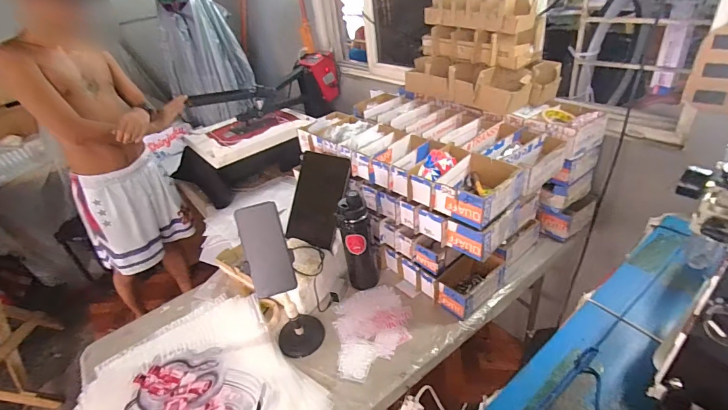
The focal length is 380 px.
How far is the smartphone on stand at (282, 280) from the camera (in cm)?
77.6
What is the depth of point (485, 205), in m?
0.793
